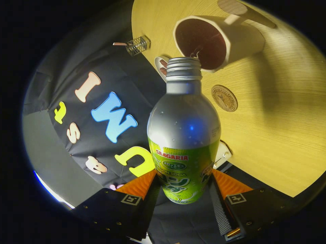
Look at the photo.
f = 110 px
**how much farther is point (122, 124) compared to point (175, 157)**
About 73.8 centimetres

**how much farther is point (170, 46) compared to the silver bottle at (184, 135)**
About 24.3 centimetres

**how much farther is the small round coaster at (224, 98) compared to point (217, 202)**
About 24.1 centimetres

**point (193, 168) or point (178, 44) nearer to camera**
Point (193, 168)

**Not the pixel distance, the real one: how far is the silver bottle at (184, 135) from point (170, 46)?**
About 40.6 centimetres

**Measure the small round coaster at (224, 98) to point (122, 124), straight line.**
About 71.8 centimetres

